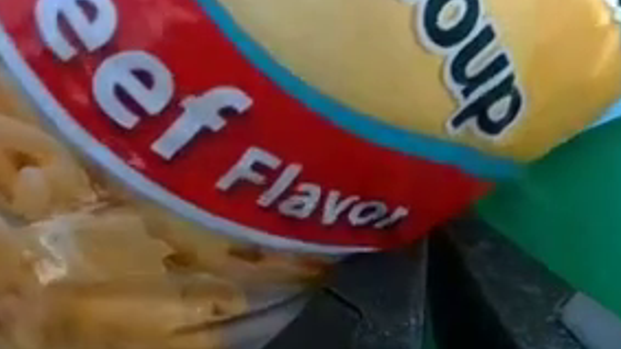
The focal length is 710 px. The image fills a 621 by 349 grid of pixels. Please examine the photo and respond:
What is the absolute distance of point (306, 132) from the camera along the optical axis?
7.3cm

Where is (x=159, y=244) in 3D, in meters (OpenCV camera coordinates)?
(-0.016, 0.007, 0.078)

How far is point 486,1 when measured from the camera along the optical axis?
0.235 ft

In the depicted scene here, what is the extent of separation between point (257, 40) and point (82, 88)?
1.7 cm

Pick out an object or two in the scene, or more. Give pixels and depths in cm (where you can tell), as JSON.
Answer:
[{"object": "red band", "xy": [222, 196]}, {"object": "packet", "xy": [310, 14], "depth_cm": 6.7}]

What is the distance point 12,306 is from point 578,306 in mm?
60

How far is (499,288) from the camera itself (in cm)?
7.5

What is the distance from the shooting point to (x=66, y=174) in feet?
0.240

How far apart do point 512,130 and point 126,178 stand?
43 mm

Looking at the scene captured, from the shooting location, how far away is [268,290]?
85 mm

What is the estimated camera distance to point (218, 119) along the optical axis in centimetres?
7.0

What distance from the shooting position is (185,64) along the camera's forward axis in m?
0.067

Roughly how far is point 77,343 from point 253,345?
0.019 m

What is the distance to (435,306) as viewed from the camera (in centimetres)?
9.5

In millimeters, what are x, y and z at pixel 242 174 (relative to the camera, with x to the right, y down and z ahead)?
(-7, 0, 74)
